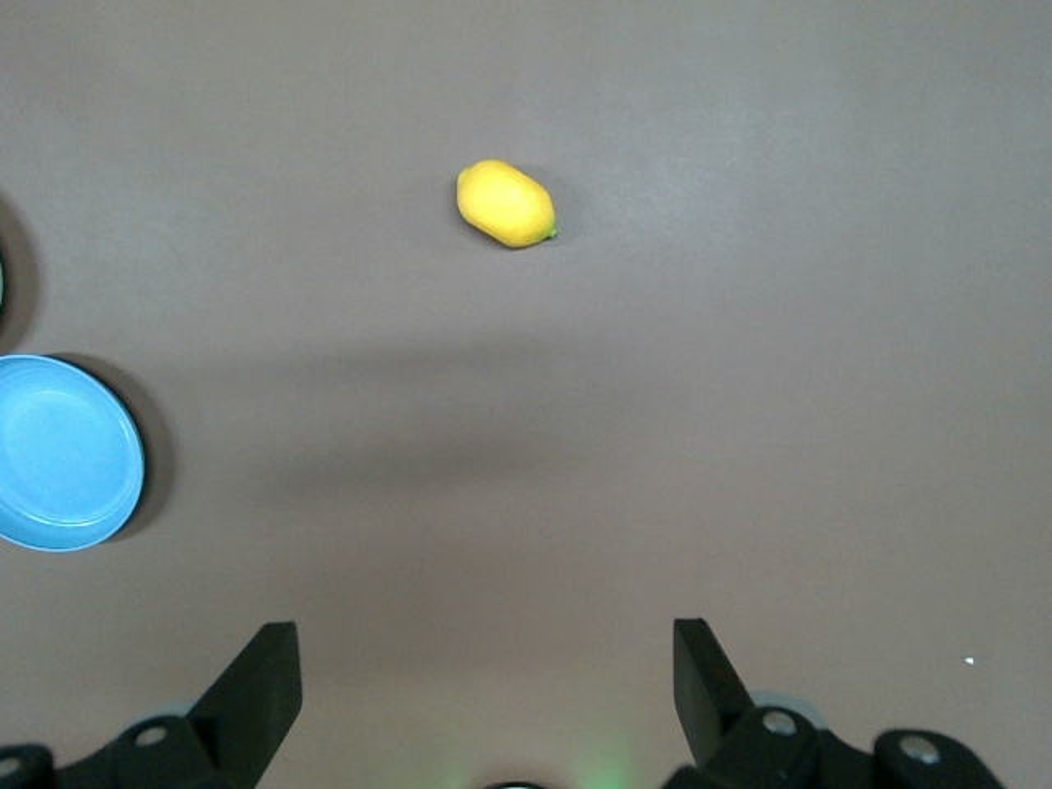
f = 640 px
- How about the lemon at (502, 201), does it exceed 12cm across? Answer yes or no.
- No
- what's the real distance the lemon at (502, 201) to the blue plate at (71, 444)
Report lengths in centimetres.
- Straight line: 48.8cm.
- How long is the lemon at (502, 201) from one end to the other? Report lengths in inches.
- 3.7in end to end.
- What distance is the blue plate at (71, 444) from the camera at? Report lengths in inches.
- It's roughly 24.5in from the lens.
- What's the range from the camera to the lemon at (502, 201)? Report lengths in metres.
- About 0.518m.
